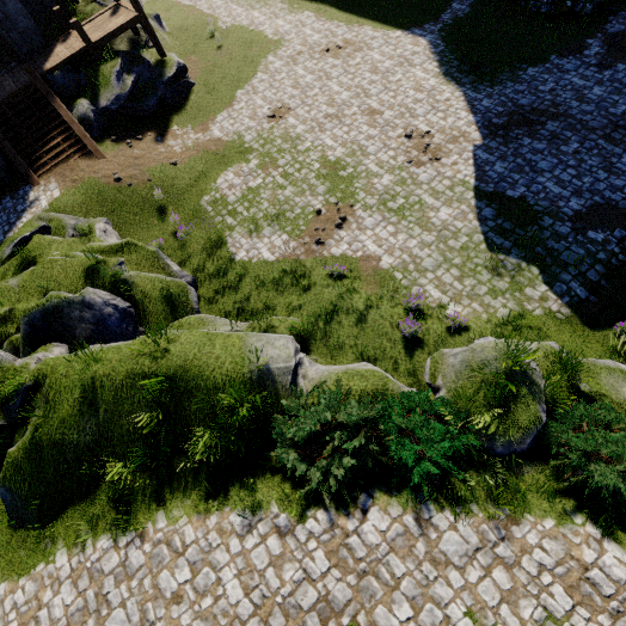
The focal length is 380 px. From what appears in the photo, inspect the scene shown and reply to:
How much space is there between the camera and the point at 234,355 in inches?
340

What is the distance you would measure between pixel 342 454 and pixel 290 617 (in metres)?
2.82

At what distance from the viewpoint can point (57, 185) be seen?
1645cm

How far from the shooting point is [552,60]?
16.6m

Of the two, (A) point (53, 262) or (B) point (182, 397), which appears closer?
(B) point (182, 397)

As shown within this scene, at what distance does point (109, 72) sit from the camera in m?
17.9

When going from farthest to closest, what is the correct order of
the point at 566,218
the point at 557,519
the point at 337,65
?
the point at 337,65 → the point at 566,218 → the point at 557,519

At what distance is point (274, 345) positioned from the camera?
8.90 metres

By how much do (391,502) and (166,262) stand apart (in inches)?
418

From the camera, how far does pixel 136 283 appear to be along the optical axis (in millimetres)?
12510

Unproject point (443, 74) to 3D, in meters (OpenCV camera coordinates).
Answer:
(5.81, -10.68, 17.42)

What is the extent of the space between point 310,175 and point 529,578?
14.4 m

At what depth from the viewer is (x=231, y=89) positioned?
20719mm

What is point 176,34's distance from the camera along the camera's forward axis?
25.1 meters

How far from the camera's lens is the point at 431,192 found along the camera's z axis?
45.9 ft

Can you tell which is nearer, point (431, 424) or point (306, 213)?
point (431, 424)

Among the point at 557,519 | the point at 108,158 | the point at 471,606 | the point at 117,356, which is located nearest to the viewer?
the point at 471,606

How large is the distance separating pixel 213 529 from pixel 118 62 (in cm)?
2092

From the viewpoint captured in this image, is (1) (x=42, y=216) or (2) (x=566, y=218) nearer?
(2) (x=566, y=218)

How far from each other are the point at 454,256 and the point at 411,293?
1.93m

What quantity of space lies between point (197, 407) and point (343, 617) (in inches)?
185

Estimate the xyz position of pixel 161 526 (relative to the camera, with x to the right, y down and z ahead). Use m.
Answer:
(-3.04, 4.26, 7.51)

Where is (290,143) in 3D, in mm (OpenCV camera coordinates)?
(-1039, -7626, 17227)
